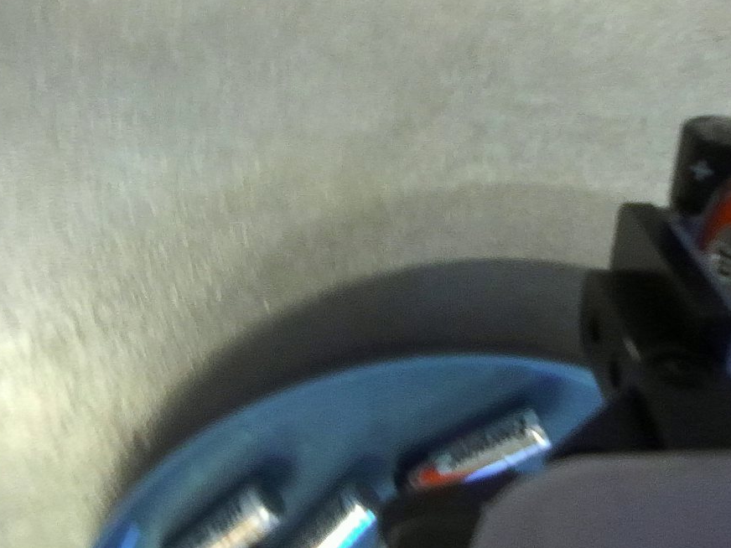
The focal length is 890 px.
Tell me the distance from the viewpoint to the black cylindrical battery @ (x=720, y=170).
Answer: Roughly 148 mm.
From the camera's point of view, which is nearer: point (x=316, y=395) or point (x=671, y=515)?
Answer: Point (x=671, y=515) is closer.
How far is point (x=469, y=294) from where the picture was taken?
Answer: Around 268 mm.
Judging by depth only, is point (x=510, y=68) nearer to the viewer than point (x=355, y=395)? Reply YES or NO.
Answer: YES
